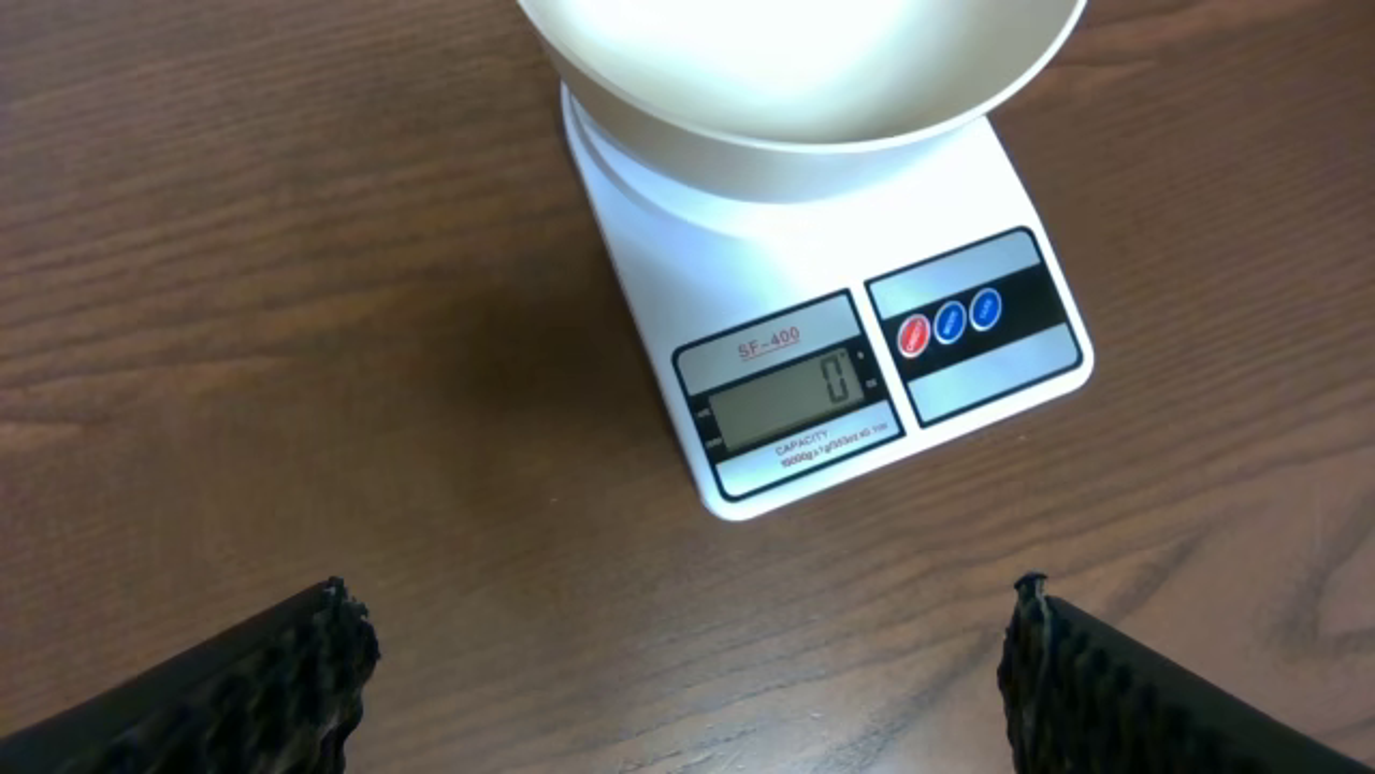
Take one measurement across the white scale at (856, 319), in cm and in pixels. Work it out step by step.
True span ≈ 15.0 cm
Opposite edges: (634, 313), (1011, 167)
Span in the image = sqrt((1011 - 634)^2 + (313 - 167)^2) = 404 px
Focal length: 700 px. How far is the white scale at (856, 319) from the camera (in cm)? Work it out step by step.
Depth = focal length * true span / span in the image = 700 * 15.0 / 404 = 26.0 cm
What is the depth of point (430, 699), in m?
0.23
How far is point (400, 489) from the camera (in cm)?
24.3
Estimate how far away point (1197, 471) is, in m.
0.26
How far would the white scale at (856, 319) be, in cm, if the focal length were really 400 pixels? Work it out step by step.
Depth = focal length * true span / span in the image = 400 * 15.0 / 404 = 14.9 cm
